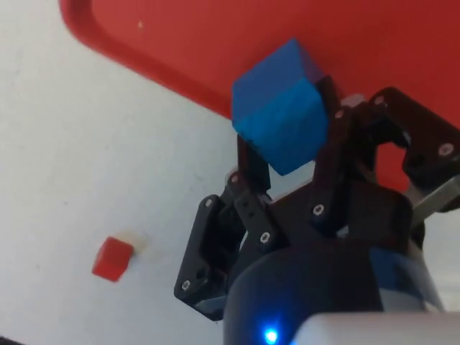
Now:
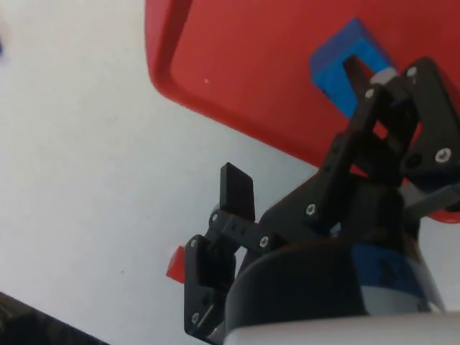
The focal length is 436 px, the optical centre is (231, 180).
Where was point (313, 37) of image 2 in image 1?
out of view
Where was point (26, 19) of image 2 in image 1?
out of view
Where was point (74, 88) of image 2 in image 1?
out of view
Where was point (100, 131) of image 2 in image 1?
out of view
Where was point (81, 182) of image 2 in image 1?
out of view
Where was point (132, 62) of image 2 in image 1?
out of view
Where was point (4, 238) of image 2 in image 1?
out of view
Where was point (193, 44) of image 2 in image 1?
out of view
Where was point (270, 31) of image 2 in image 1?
out of view
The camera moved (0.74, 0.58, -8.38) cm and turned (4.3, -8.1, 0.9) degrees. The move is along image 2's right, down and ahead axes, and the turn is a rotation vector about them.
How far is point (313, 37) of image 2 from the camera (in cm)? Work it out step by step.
Same point in image 1: out of view, so can't triangulate
Depth by eye ≈ 36.4 cm
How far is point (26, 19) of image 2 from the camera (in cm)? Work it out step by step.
Same point in image 1: out of view, so can't triangulate
Depth by eye ≈ 39.4 cm
